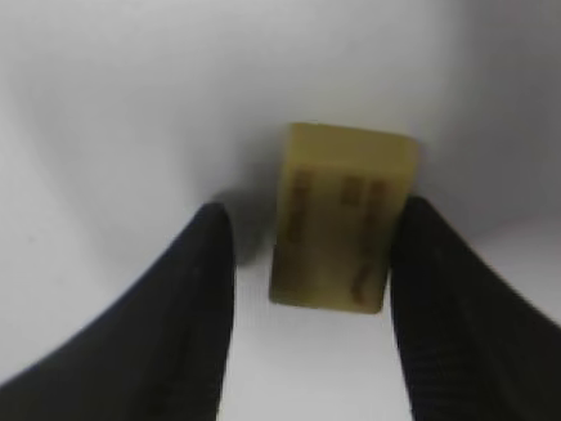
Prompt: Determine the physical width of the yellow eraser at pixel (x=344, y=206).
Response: 20 millimeters

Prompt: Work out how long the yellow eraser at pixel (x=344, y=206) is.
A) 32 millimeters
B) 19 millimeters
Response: A)

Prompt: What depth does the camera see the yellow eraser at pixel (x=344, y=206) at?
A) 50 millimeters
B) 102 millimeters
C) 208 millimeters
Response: B)

